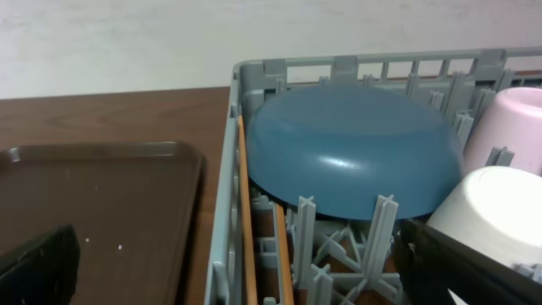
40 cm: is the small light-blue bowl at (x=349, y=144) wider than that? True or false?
false

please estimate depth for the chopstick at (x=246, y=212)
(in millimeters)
Around 250 mm.

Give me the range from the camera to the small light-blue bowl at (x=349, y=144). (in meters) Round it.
It's about 0.24 m away.

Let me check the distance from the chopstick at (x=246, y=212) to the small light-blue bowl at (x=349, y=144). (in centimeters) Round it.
About 9 cm, straight-line.

